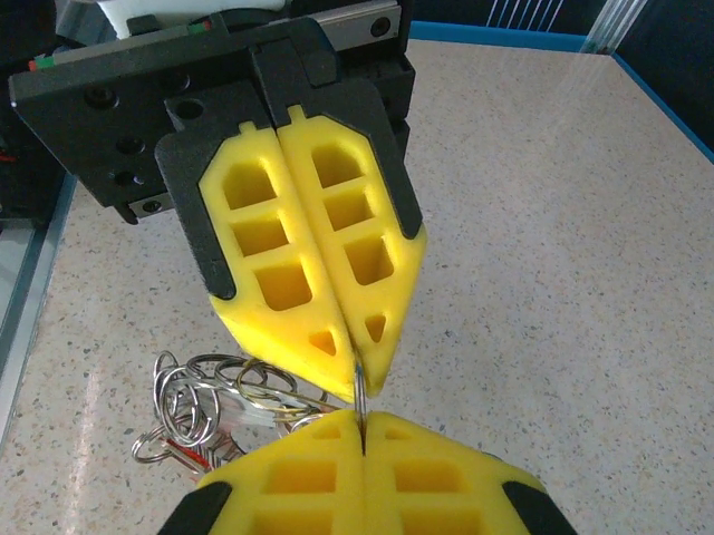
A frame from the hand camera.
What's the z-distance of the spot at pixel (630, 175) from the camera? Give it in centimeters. 49.5
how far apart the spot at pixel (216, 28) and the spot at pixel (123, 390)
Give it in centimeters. 23.6
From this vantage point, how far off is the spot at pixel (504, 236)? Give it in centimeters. 40.2
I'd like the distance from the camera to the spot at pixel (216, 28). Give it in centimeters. 10.6
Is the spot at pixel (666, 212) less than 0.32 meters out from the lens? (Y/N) N
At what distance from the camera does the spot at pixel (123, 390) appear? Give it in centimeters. 26.7
